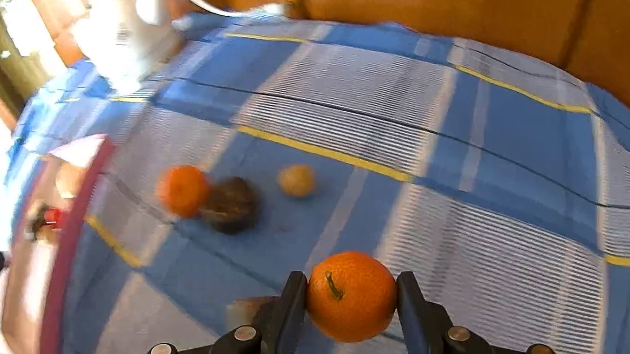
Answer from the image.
Operator: What's the minimum gripper opening that fits around the small yellow fruit at (x=296, y=180)?
Robot: 2.8cm
